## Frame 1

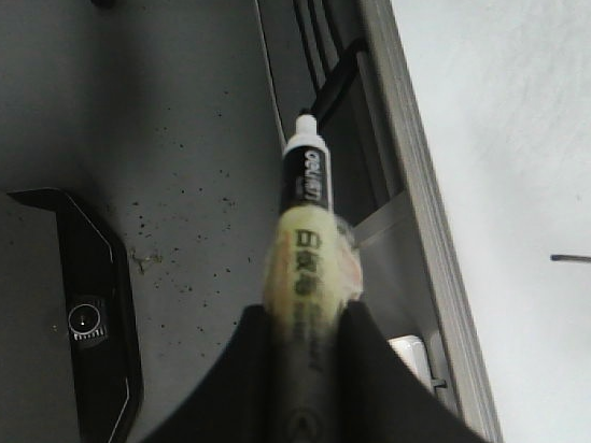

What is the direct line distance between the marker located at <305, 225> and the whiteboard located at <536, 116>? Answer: About 20.7 centimetres.
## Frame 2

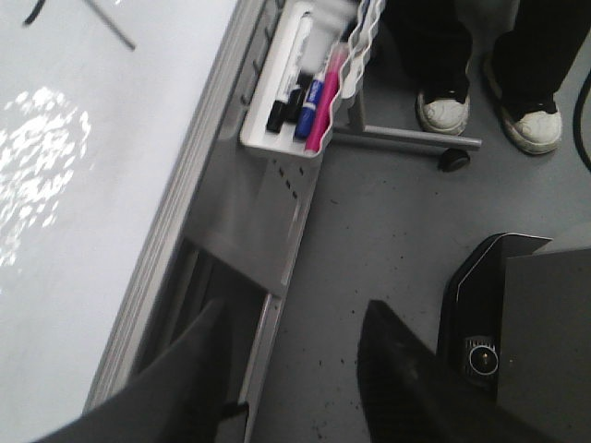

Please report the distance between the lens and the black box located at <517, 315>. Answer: Close to 74.3 centimetres.
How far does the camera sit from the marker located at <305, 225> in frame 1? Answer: Roughly 12.6 centimetres.
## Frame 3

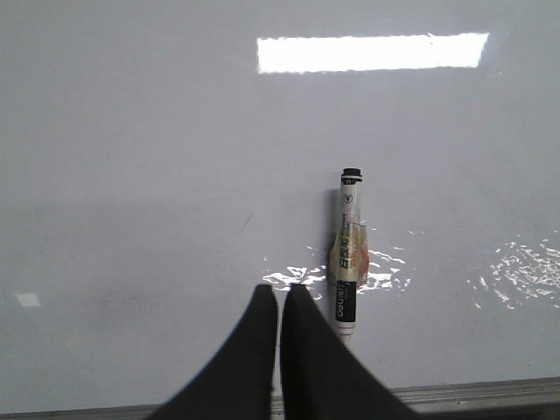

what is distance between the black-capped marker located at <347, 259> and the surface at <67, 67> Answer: Best guess: 25.6 centimetres.
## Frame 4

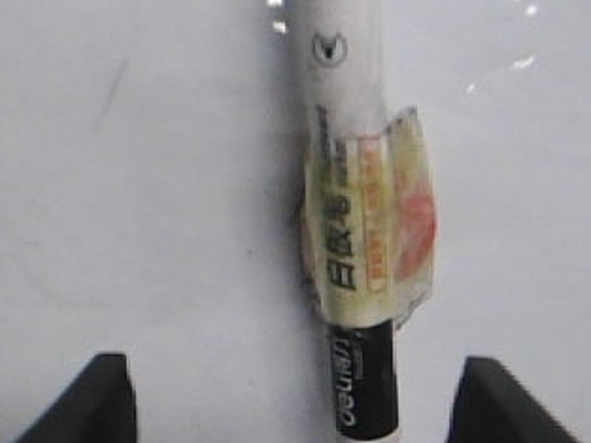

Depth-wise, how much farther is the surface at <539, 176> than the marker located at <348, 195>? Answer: 2.9 centimetres more distance.
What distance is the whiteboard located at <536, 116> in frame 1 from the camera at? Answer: The depth is 27.9 centimetres.
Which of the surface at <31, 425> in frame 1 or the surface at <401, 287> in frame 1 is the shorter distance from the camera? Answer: The surface at <401, 287> in frame 1 is nearer the lens.
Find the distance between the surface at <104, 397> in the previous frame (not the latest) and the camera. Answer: About 29.9 centimetres.
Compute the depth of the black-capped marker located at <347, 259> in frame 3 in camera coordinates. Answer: 30.7 centimetres, roughly.
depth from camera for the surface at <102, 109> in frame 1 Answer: About 113.0 centimetres.
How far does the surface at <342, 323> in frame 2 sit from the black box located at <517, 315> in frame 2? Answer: I'd say 39.2 centimetres.
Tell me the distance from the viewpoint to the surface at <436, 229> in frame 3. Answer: I'd estimate 34.2 centimetres.
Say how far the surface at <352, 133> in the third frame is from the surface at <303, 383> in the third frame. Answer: roughly 29.2 centimetres
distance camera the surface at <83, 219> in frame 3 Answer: 31.7 centimetres or so.
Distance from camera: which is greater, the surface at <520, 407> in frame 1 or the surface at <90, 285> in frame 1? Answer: The surface at <90, 285> in frame 1 lies farther out.
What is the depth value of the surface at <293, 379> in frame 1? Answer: Looks like 9.4 centimetres.
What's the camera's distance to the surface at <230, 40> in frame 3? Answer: 35.0 centimetres.
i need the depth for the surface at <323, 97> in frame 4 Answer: Close to 17.6 centimetres.
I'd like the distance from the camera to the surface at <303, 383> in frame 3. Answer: 7.2 centimetres or so.
